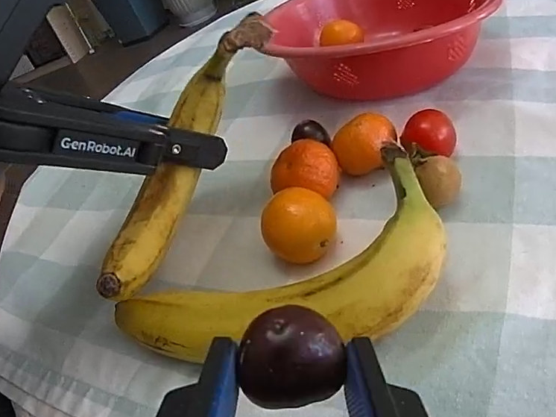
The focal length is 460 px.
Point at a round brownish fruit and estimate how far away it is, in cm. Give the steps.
Location: (289, 351)
Endpoints: (238, 356), (346, 356)
Apparent span = 346 - 238 = 108 px
Actual span ≈ 2.7 cm
Distance from the camera = focal length · actual span / apparent span = 460 · 2.7 / 108 = 11.5 cm
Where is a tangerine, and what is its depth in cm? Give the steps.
Location: (297, 224)
Endpoints: (266, 206), (330, 244)
Apparent span = √((330 - 266)² + (244 - 206)²) = 74 px
Actual span ≈ 3.6 cm
Distance from the camera = focal length · actual span / apparent span = 460 · 3.6 / 74 = 22.4 cm
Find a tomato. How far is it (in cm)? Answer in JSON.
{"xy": [430, 129], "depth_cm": 23.1}
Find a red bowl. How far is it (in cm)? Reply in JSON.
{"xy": [422, 4], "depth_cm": 35.3}
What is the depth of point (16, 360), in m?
0.241
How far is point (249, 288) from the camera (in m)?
0.229
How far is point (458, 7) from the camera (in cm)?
32.1
